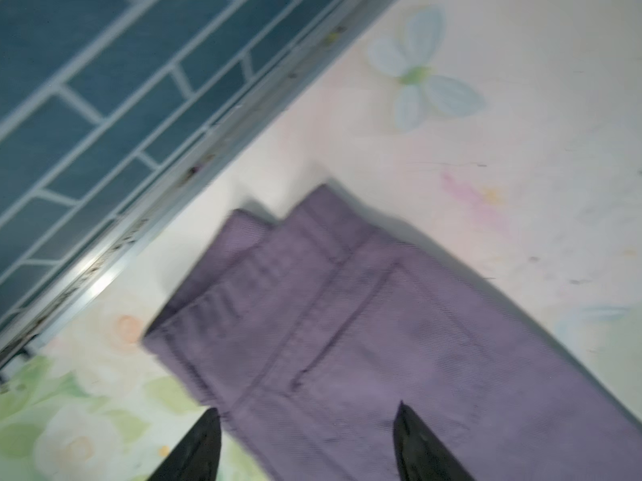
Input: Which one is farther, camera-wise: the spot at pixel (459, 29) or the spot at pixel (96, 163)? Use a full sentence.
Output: Between the spot at pixel (459, 29) and the spot at pixel (96, 163), the greater distance from the camera belongs to the spot at pixel (459, 29).
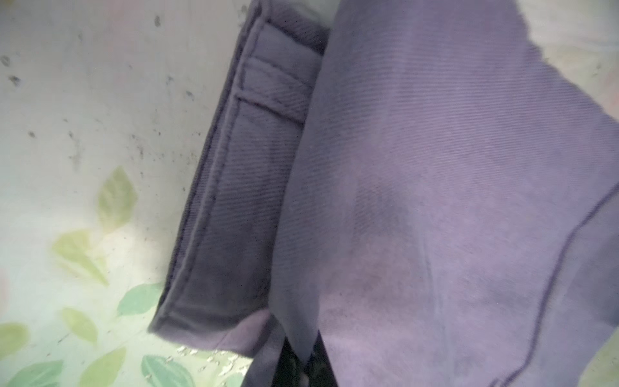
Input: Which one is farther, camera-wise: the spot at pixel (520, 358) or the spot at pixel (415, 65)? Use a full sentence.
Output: Between the spot at pixel (520, 358) and the spot at pixel (415, 65), the greater distance from the camera belongs to the spot at pixel (520, 358).
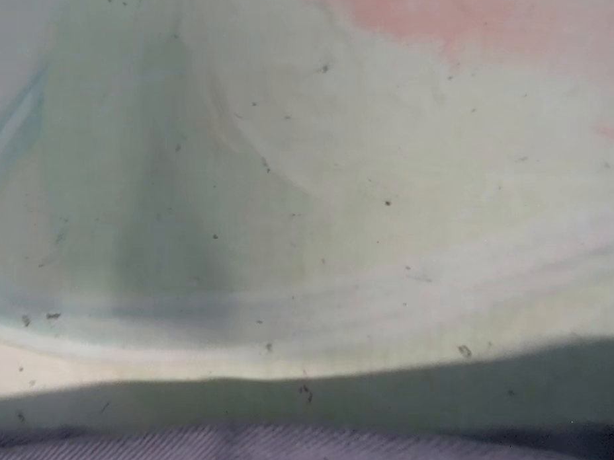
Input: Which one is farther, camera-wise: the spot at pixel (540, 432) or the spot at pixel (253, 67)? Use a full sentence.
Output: Between the spot at pixel (540, 432) and the spot at pixel (253, 67), the greater distance from the camera belongs to the spot at pixel (540, 432).
